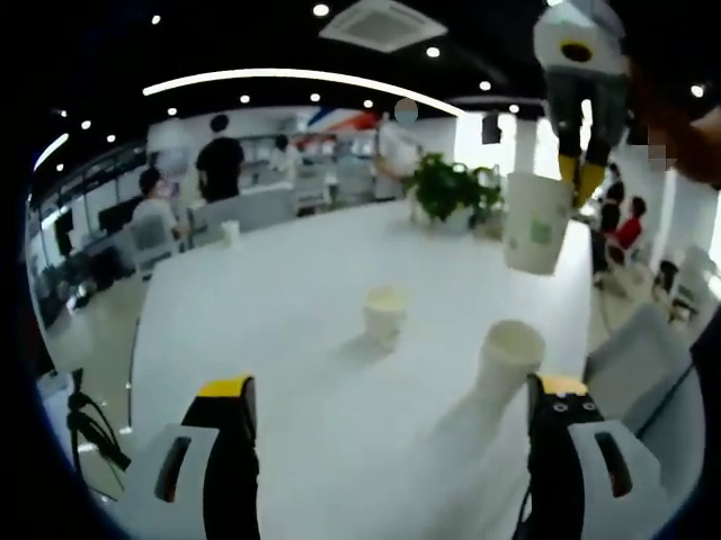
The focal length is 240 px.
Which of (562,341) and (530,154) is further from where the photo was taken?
(530,154)

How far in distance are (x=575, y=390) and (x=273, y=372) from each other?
1.150ft

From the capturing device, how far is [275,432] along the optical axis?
21.9cm

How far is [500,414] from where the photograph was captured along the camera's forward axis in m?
0.24

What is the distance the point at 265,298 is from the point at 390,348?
30.1 centimetres

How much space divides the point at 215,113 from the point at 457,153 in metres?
5.67

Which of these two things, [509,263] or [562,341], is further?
[562,341]

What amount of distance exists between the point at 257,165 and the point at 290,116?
1303 mm

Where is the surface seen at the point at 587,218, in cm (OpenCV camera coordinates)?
(274.6, -78.1, 231.0)

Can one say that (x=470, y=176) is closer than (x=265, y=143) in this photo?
Yes

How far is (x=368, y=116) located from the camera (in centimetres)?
508.6

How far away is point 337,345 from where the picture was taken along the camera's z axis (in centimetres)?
36.6

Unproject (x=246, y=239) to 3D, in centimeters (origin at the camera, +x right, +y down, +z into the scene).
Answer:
(-56.0, -15.2, 84.9)

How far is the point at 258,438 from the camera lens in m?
0.21

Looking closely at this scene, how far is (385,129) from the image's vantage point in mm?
1418

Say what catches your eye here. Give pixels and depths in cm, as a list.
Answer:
- white table (282,304): 46.1 cm
- paper cup (536,222): 16.3 cm

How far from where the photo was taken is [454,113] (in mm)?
4737

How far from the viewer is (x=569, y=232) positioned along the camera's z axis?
43.89 inches
